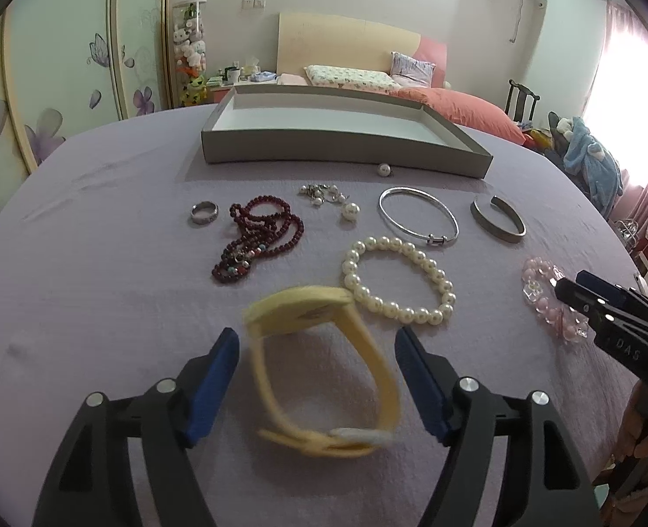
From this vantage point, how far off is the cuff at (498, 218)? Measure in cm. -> It's roughly 24 cm from the lens.
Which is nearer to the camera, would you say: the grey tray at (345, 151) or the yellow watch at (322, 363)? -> Should be the yellow watch.
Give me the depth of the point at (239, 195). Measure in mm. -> It's about 203 mm away.
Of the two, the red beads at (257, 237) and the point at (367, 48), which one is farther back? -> The point at (367, 48) is more distant.
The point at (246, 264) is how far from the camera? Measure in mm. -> Roughly 148 mm from the viewpoint.
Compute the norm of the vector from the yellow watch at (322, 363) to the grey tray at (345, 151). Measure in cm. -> That's roughly 20 cm.
